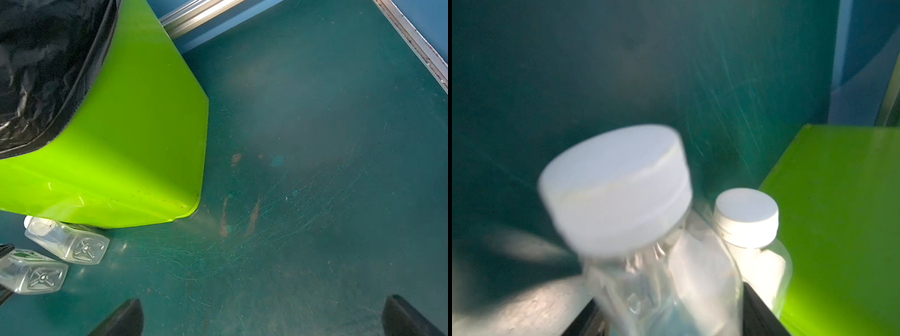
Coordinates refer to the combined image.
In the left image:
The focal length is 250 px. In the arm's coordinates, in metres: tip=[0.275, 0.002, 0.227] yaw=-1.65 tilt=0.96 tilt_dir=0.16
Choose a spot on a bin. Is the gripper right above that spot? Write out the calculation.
Bin: pixel (130, 139)
Going straight down, the gripper lands at: (315, 301)
Error right in the image ≈ -0.157 m
Error up in the image ≈ 0.147 m
Image right, in the arm's axes = (cos(yaw), sin(yaw)) = (cos(-1.65), sin(-1.65)) = (-0.079, -0.997)
Image up, in the arm's axes = (-sin(yaw), cos(yaw)) = (0.997, -0.079)
Move = error right · image right + error up · image up = -0.157 · (-0.079, -0.997) + 0.147 · (0.997, -0.079) = (0.159, 0.145) m
New position = tip + move = (0.275, 0.002) + (0.159, 0.145) = (0.434, 0.147) m
Distance to move = √(0.159² + 0.145²) = 0.215 m
Lined up (within 0.02 m)? 0.215 ≥ 0.02, so no
